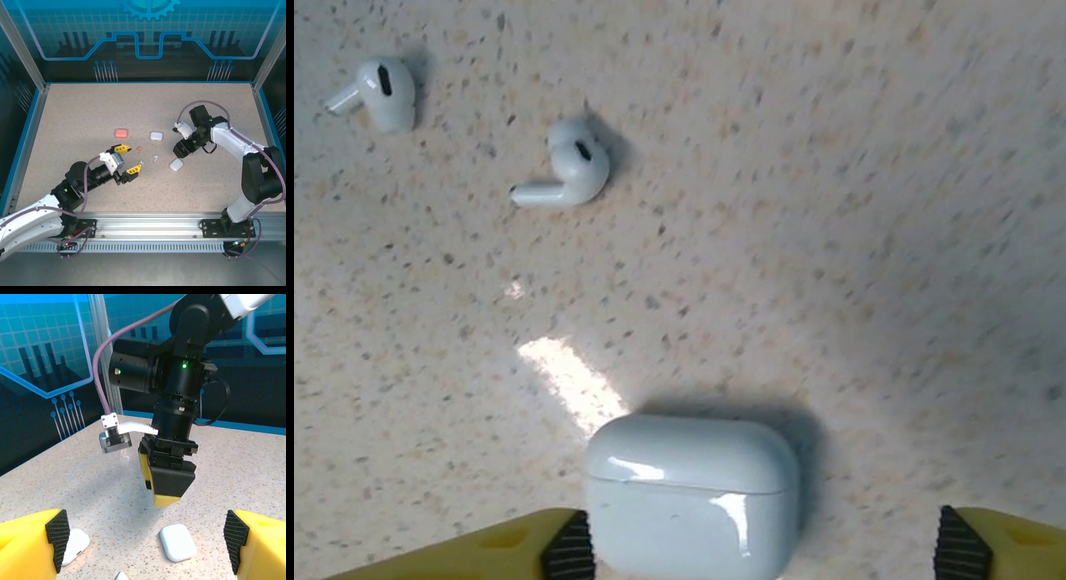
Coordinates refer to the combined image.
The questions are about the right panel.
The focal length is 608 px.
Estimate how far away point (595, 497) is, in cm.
16.2
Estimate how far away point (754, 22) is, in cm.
16.5
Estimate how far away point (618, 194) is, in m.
0.177
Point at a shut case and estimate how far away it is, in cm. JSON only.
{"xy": [695, 501], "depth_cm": 15.4}
